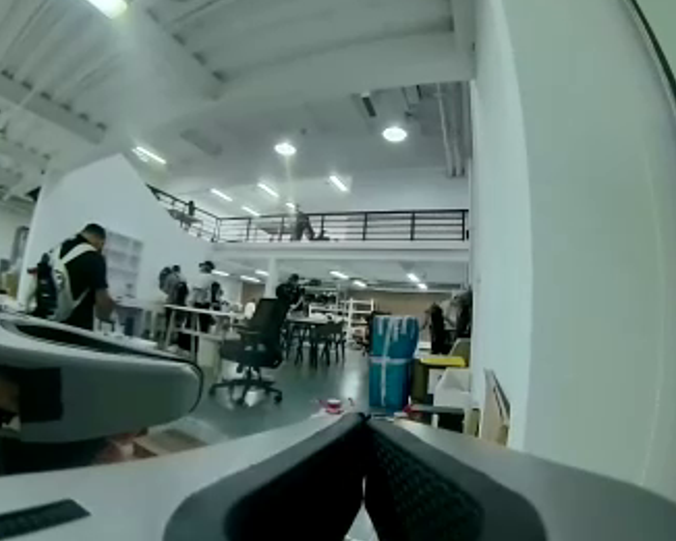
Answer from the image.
What's the camera's distance to the point at (210, 9)? -> about 5.1 feet
What's the depth of the point at (231, 210) in this frame? -> about 16.6 feet
How far from the point at (210, 9) is the point at (227, 434)? -> about 9.5 feet
Which is nearer to the camera, would you say: the point at (123, 32) or the point at (525, 442)? -> the point at (525, 442)
How far from the point at (142, 388) is the point at (123, 32)? -> about 8.8 feet
Is the distance from the camera to the point at (608, 268) greater than the distance to the point at (142, 388)? -> yes
please estimate depth for the point at (227, 434) -> about 7.0 feet
